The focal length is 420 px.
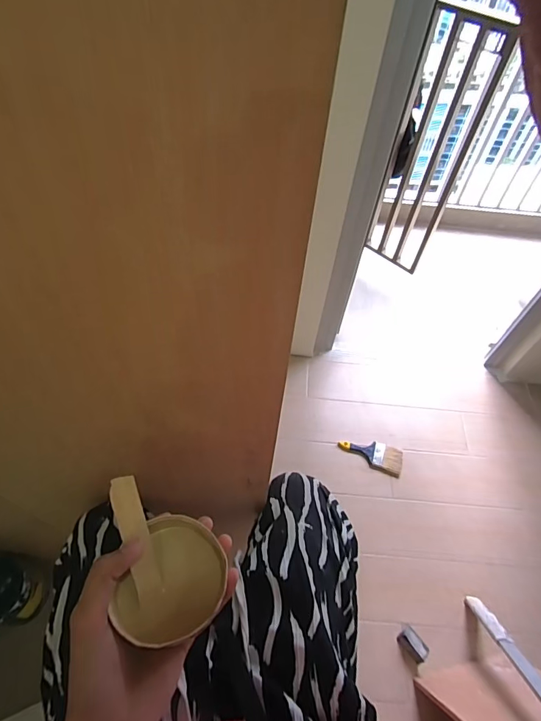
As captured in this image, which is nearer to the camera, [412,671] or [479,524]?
[412,671]

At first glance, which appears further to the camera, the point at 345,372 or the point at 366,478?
the point at 345,372

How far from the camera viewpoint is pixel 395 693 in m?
1.190

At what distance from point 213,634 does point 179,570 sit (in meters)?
0.280

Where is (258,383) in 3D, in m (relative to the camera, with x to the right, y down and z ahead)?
(-0.011, 0.021, 0.374)

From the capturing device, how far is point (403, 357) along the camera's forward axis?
2.046 meters

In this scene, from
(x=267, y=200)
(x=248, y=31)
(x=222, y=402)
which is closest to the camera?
(x=248, y=31)

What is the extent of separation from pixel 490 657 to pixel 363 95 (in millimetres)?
1566

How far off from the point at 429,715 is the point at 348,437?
82.7 cm

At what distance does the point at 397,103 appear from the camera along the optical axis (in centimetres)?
103.9

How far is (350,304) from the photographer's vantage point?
6.764 ft

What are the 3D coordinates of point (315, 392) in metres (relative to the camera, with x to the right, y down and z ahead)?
(0.191, 0.134, 1.750)

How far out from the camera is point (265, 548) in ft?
2.026

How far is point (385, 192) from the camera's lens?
1860 mm

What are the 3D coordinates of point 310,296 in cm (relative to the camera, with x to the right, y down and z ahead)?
(14.3, -22.8, 149.1)

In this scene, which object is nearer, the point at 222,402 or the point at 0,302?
the point at 222,402

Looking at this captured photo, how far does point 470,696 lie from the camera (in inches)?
41.42

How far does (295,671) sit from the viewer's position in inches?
20.18

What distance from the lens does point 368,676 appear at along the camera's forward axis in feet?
4.024

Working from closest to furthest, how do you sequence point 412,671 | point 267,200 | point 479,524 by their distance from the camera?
point 267,200, point 412,671, point 479,524

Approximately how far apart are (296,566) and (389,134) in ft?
3.490

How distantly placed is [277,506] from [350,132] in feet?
3.067

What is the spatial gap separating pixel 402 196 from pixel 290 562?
1.679 m
